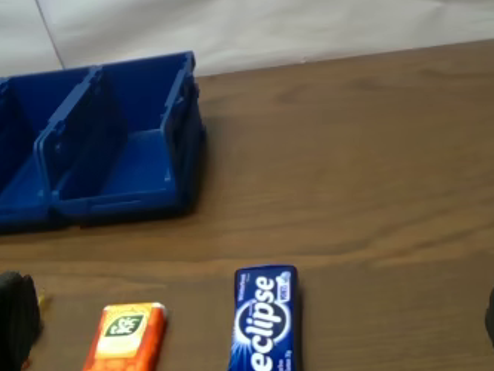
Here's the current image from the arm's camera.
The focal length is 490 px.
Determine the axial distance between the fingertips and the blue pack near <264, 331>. The blue pack near <264, 331>: 10.0 cm.
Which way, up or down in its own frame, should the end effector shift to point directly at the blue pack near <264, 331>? Shift down.
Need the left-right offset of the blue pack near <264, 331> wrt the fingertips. From here, 0.3 cm left.
